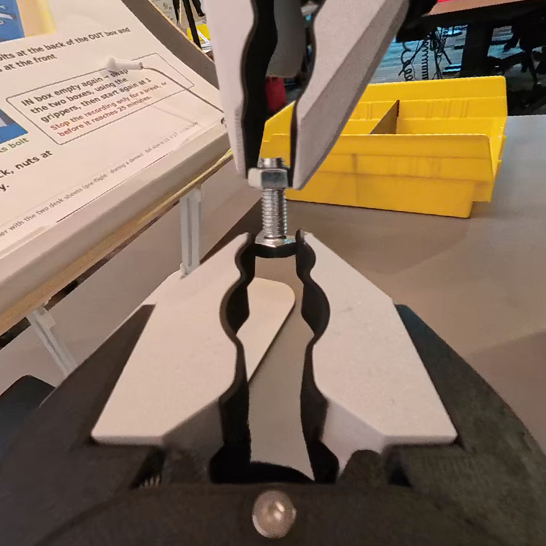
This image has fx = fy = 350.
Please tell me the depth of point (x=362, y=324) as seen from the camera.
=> 87 mm
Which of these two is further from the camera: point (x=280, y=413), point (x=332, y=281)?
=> point (x=280, y=413)
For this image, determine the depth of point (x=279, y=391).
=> 282 mm
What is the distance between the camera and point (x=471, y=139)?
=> 340 mm
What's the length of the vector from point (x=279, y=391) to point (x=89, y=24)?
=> 312 mm
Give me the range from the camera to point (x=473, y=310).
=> 305 mm
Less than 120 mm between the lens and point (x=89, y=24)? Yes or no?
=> no
